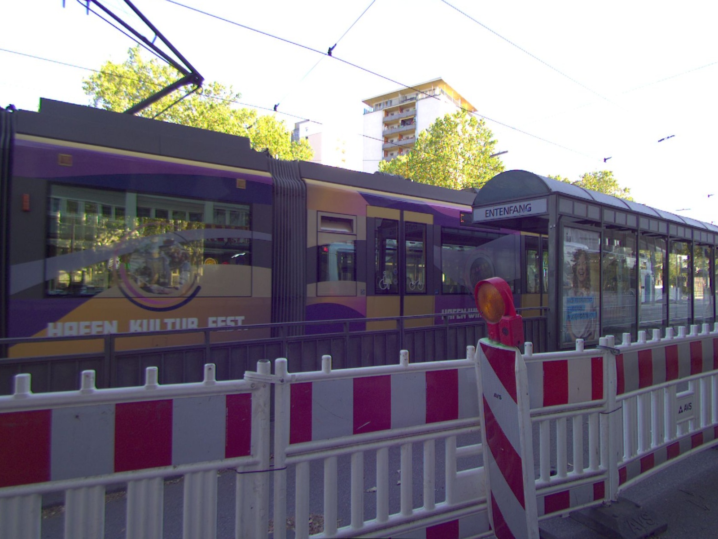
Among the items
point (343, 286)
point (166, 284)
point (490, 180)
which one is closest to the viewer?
point (166, 284)

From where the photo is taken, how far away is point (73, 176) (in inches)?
200

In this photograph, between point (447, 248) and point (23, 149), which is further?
point (447, 248)

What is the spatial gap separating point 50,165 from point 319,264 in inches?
144

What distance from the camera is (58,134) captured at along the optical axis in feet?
17.0

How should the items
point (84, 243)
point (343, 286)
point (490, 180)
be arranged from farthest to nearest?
point (490, 180), point (343, 286), point (84, 243)

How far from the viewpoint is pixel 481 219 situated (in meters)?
8.15

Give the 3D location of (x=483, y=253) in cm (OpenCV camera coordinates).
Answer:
(259, -33, 910)

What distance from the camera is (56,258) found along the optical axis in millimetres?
4965

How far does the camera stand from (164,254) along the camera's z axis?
5.63m

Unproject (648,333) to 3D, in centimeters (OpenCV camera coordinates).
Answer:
(210, 44, 317)

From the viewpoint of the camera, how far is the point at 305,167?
22.8ft

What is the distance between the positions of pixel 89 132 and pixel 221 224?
1.81 meters

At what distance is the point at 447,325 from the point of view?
842 cm

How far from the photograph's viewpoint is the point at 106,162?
5.27 m

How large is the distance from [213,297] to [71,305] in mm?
1577

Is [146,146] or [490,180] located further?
[490,180]

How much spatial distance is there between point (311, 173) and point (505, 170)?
3207mm

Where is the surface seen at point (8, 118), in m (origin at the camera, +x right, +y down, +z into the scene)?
(-3.88, -1.60, 4.98)

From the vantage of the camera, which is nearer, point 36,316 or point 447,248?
point 36,316

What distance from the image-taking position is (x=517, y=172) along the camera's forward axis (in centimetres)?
710

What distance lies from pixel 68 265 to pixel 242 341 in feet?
7.37

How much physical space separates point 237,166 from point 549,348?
5280 mm
